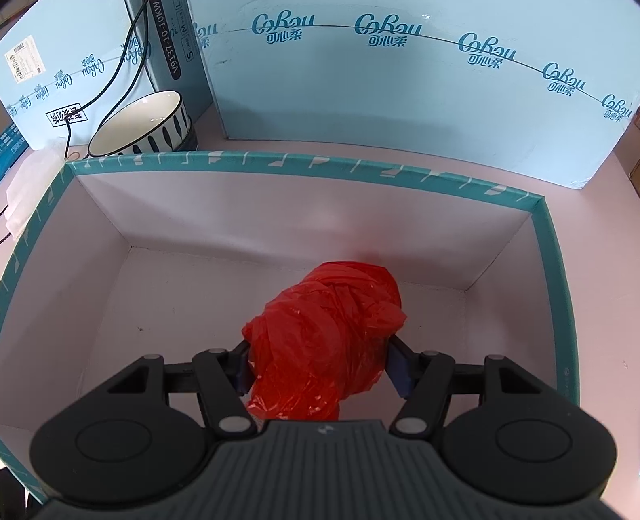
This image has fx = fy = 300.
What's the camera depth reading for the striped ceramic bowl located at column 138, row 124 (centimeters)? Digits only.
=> 26.9
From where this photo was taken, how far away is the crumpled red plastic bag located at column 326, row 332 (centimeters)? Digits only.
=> 10.9
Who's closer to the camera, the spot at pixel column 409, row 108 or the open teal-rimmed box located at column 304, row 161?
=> open teal-rimmed box located at column 304, row 161
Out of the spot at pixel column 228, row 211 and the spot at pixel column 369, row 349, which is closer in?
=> spot at pixel column 369, row 349
